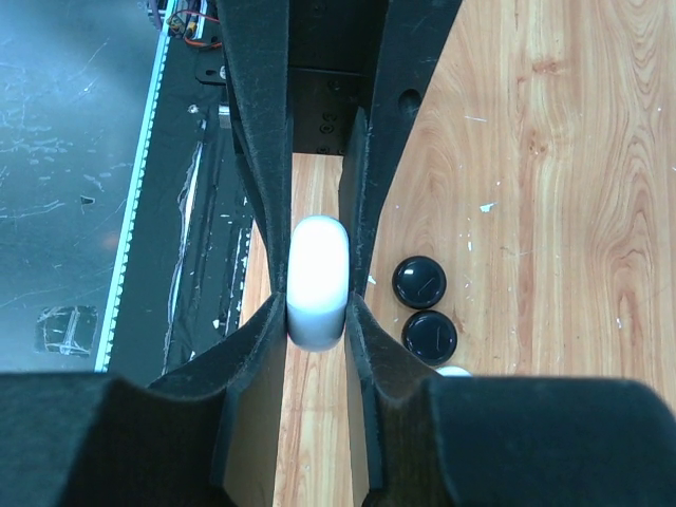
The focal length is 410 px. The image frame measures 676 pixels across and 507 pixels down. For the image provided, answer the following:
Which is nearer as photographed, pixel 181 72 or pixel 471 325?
pixel 471 325

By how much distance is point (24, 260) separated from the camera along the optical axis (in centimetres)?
40.1

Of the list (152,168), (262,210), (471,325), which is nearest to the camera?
(262,210)

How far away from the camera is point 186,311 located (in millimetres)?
389

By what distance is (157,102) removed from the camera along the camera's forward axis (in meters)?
0.427

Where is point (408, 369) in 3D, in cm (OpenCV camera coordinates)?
(1.4, 2.3, 8.1)

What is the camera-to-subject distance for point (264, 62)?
122 millimetres

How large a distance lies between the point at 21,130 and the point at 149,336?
0.260 metres

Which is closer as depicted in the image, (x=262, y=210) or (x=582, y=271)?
(x=262, y=210)

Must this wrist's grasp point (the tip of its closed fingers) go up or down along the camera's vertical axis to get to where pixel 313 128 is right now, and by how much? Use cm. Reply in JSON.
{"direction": "up", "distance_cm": 7.1}

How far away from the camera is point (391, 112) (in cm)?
13.3

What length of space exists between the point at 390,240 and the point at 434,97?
0.157 meters

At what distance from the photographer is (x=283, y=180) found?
13.7 centimetres

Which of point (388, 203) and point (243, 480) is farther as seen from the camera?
point (388, 203)

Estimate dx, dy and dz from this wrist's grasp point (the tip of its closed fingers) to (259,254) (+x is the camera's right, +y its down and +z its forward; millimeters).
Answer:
(-67, -16, 249)

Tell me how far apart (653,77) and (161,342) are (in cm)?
55.8

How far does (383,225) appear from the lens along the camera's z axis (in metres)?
0.399

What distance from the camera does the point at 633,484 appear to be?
2.9cm

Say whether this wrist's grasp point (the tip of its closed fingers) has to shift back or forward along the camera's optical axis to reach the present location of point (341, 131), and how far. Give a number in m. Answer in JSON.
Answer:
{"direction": "forward", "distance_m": 0.027}

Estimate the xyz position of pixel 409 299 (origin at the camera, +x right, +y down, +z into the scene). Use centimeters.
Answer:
(6.6, 4.3, 36.7)

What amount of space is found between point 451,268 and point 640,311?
17.8 centimetres

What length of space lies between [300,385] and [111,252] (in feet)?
0.737

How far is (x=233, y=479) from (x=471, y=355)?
342mm

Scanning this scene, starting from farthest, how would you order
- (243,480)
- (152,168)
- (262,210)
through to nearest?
(152,168)
(262,210)
(243,480)

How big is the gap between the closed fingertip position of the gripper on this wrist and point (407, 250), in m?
0.257

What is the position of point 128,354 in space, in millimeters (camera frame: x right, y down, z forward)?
(-194, 97, 383)

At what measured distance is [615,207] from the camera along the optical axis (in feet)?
1.298
